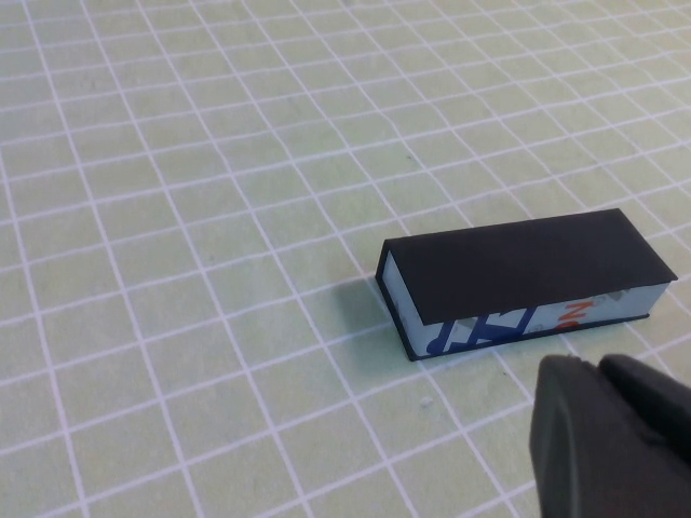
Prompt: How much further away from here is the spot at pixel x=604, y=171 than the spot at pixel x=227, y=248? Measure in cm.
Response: 10.5

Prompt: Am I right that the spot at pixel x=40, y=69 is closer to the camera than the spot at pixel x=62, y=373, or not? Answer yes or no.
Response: No

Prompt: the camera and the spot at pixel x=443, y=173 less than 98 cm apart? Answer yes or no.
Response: Yes

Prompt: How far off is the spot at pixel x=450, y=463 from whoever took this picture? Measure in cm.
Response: 34.6

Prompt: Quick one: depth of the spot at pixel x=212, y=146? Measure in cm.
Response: 48.7

